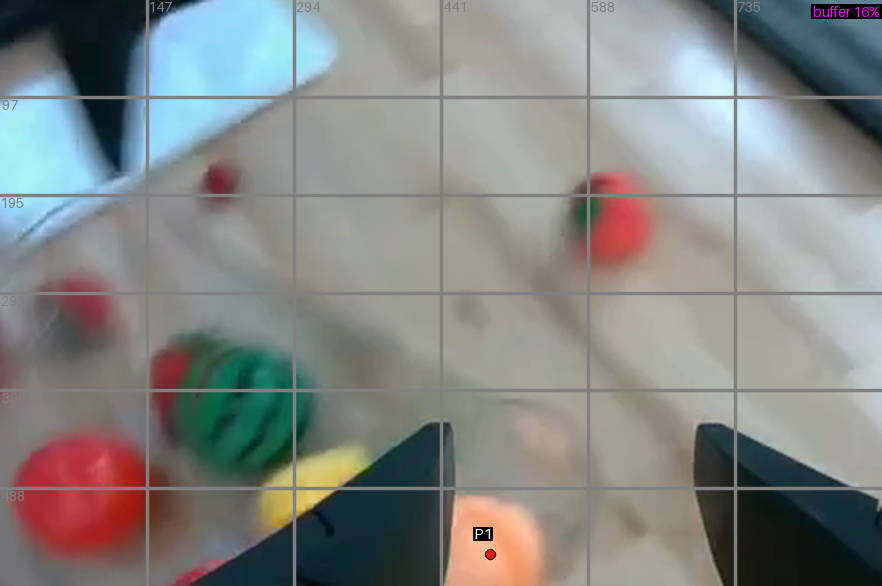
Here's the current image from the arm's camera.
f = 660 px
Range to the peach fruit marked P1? approximately 26.8 centimetres
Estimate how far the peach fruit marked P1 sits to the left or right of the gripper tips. left by 2.7 centimetres
